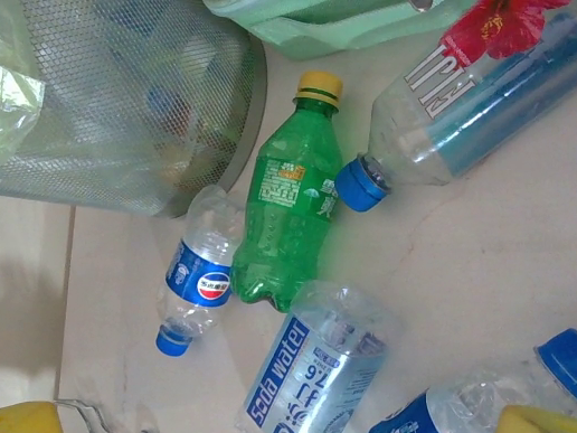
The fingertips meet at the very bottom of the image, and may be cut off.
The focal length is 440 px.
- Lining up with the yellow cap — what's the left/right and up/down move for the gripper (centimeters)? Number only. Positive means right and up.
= (2.6, 5.1)
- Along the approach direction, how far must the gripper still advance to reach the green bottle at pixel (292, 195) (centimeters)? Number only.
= 20.2
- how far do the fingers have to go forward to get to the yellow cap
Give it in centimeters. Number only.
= 24.4
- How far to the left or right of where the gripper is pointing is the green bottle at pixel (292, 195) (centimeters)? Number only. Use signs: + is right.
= 1.0
